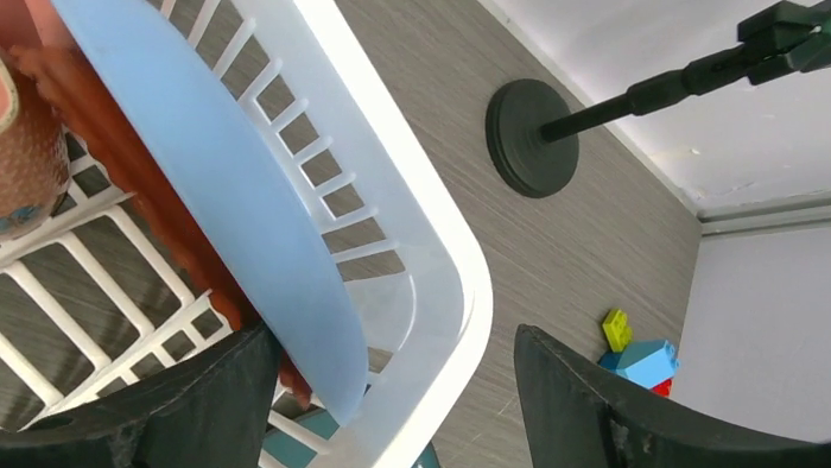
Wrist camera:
Query: Tell me if the tool tip is pointed at the dish rack located at (388, 222) with no more than 3 centimetres of miss. Answer yes or no.
Result: No
Query: How far forward, along the gripper's axis, is the dish rack located at (388, 222) from the tips of the jaws?
Result: 9.7 centimetres
